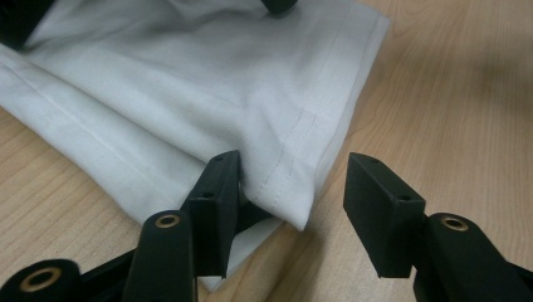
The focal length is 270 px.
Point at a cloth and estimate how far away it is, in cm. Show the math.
Pixel: (156, 84)
Edges: (13, 114), (351, 114)
Span in pixels = 351 - 13 = 338 px
Real span: about 15.5 cm
Distance = focal length * real span / span in pixels = 270 * 15.5 / 338 = 12.4 cm
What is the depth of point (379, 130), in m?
0.156
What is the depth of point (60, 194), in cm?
10.8
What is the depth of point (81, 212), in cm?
10.6
